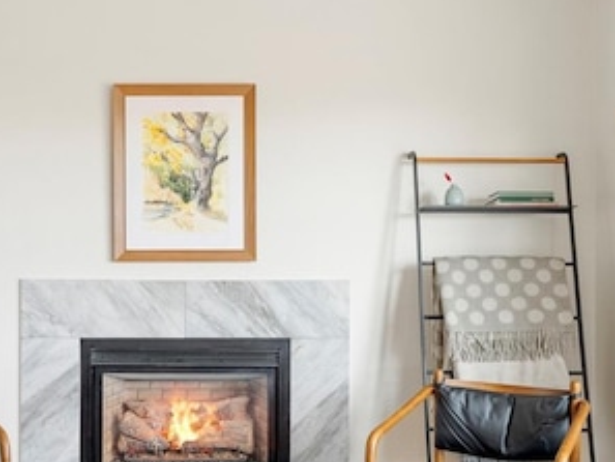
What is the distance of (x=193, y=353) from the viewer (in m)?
4.04

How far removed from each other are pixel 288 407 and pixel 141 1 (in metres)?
2.03

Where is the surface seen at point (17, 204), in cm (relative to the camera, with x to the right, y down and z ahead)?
(-137, -13, 398)

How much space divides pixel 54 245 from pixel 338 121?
1458mm

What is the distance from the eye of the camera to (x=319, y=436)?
161 inches

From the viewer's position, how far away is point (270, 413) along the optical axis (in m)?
4.08

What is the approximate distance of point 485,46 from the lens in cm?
423

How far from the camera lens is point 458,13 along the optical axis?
4.23 m

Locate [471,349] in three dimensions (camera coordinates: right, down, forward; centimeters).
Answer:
(72, 53, 393)

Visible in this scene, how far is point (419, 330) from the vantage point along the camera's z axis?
418 centimetres

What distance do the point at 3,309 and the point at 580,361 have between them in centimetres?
269

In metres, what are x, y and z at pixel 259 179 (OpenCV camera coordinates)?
(-0.23, -0.24, 4.10)

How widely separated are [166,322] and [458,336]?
1333 millimetres

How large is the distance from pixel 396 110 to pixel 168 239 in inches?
48.3

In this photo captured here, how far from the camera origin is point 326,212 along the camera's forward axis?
4.13 meters

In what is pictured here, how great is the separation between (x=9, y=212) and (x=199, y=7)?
1313 mm

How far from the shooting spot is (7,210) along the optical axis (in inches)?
156

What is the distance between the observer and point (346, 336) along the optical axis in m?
4.11
